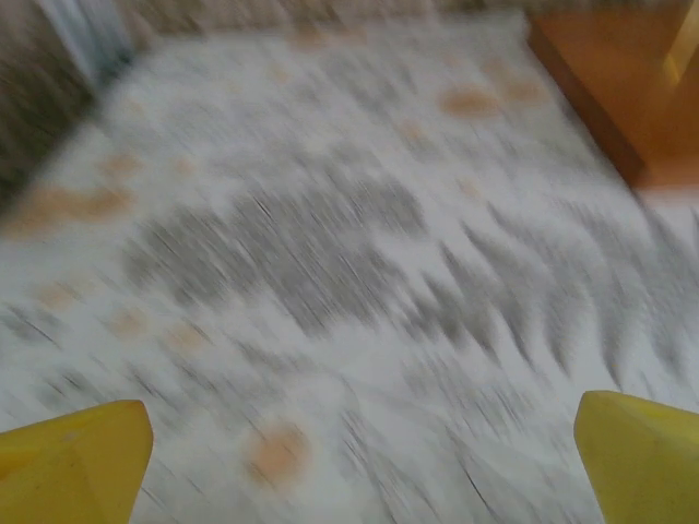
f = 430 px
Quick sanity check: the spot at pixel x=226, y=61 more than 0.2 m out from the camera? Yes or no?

yes

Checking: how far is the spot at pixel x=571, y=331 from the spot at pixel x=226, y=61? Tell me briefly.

Roughly 0.35 m in a straight line.

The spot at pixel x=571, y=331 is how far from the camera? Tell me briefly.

Depth: 0.17 m.

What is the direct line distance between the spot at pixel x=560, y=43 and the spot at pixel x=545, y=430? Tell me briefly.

Around 0.28 m.

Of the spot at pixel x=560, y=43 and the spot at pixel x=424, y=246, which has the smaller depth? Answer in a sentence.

The closer one is the spot at pixel x=424, y=246.

